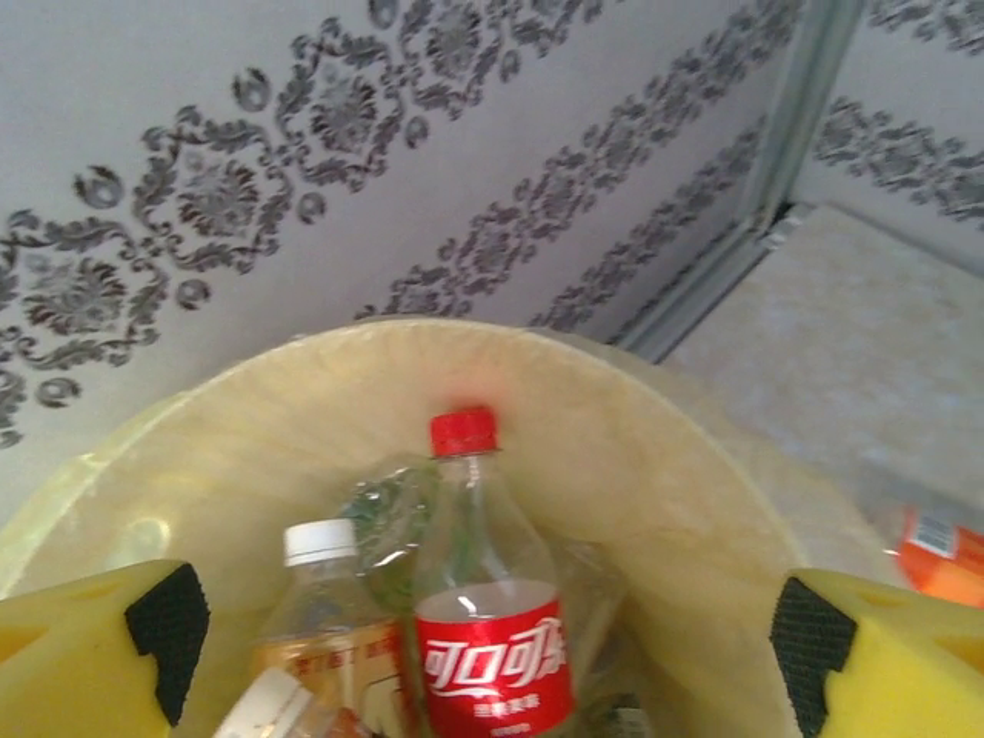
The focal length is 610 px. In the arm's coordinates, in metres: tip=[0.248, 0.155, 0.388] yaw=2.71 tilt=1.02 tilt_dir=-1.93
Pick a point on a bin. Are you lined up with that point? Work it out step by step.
Bin: at (623, 460)
Going straight down, the gripper lands at: (531, 684)
Offset right in the image ≈ 0.040 m
Offset up in the image ≈ 0.076 m
Image right, in the arm's axes = (cos(yaw), sin(yaw)) = (cos(2.71), sin(2.71)) = (-0.908, 0.418)
Image up, in the arm's axes = (-sin(yaw), cos(yaw)) = (-0.418, -0.908)
Move = offset right × image right + offset up × image up = 0.040 × (-0.908, 0.418) + 0.076 × (-0.418, -0.908) = (-0.068, -0.052) m
Goal = tip + move = (0.248, 0.155) + (-0.068, -0.052) = (0.180, 0.103) m
Length of the move = √((-0.068)² + (-0.052)²) = 0.086 m
Lined up (within 0.02 m)? 0.086 ≥ 0.02, so no
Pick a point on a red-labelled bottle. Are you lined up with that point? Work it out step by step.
Red-labelled bottle: at (489, 629)
Going straight down, the gripper lands at: (531, 684)
Offset right in the image ≈ -0.014 m
Offset up in the image ≈ 0.019 m
Image right, in the arm's axes = (cos(yaw), sin(yaw)) = (cos(2.71), sin(2.71)) = (-0.908, 0.418)
Image up, in the arm's axes = (-sin(yaw), cos(yaw)) = (-0.418, -0.908)
Move = offset right × image right + offset up × image up = -0.014 × (-0.908, 0.418) + 0.019 × (-0.418, -0.908) = (0.005, -0.023) m
Goal = tip + move = (0.248, 0.155) + (0.005, -0.023) = (0.253, 0.132) m
Length of the move = √(0.005² + (-0.023)²) = 0.024 m
Lined up (within 0.02 m)? 0.024 ≥ 0.02, so no
